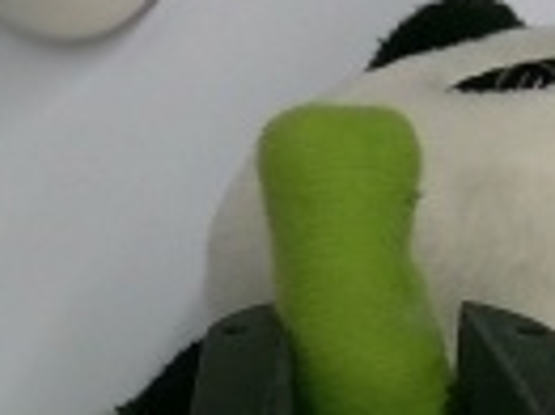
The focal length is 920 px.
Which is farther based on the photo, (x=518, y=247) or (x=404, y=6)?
(x=404, y=6)

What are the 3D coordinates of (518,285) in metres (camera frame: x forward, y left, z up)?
(0.108, -0.029, -0.009)

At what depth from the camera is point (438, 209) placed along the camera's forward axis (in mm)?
118

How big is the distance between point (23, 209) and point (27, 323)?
0.04 m

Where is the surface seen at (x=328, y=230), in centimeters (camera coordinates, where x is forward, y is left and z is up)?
(9.6, -0.5, -0.3)

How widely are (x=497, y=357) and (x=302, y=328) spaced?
20 mm

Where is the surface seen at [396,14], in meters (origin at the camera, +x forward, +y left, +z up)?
(0.333, -0.042, 0.067)

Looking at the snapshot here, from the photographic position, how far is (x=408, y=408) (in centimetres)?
9.2

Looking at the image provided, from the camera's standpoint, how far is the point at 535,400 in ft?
0.26

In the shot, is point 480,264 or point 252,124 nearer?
point 480,264

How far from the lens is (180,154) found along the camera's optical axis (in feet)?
1.05

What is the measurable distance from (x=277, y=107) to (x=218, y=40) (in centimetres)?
3.6

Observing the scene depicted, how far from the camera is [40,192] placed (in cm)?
32.0

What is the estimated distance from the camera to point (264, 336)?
0.10m

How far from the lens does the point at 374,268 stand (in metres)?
0.10

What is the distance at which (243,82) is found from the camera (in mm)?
329

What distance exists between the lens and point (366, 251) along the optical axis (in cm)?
9.6

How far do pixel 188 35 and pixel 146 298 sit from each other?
10.0 centimetres

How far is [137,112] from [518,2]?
13.8 cm
